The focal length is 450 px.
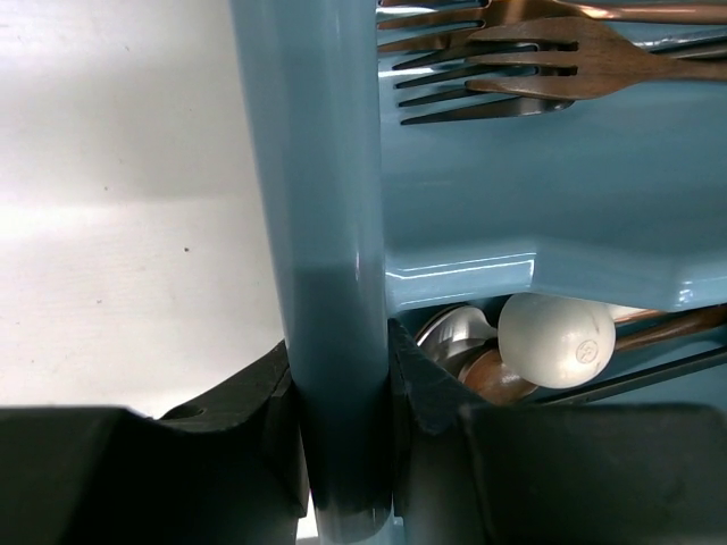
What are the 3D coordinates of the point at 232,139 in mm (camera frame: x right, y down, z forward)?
(-55, -57, 180)

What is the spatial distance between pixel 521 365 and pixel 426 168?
0.308 feet

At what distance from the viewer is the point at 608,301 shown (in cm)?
13.4

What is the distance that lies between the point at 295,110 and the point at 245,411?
48 mm

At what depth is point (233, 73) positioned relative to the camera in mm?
169

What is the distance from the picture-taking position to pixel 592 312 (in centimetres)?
17.9

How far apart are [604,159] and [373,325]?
12.9 centimetres

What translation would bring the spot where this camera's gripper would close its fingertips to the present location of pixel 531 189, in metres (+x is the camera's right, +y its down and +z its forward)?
(0.062, -0.047, 0.003)

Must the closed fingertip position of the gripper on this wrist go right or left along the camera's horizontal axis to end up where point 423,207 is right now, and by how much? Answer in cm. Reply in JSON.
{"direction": "right", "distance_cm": 2.4}

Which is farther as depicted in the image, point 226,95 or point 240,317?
point 240,317

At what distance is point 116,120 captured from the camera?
0.173m

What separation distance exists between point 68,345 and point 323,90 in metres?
0.224

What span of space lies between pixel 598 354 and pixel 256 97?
0.561ft

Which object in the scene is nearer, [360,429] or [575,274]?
[360,429]

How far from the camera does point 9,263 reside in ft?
0.649

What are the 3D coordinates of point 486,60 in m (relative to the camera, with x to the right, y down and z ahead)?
(0.037, -0.067, 0.135)

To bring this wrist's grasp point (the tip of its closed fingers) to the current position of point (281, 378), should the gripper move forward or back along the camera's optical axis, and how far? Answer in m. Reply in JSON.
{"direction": "back", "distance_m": 0.057}

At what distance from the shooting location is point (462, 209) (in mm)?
146

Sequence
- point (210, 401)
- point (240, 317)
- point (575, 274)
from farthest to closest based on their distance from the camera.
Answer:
point (240, 317) → point (575, 274) → point (210, 401)

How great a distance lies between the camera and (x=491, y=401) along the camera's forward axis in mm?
201

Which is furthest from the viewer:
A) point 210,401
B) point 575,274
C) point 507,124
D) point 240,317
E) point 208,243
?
point 240,317

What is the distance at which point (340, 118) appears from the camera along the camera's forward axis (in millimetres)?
64

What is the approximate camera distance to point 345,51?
61 millimetres

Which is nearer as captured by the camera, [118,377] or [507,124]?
[507,124]

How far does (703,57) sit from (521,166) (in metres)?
0.079

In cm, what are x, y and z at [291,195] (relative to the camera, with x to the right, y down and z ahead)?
(-1.2, -1.3, 6.9)

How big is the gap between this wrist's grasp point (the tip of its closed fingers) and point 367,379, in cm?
6.2
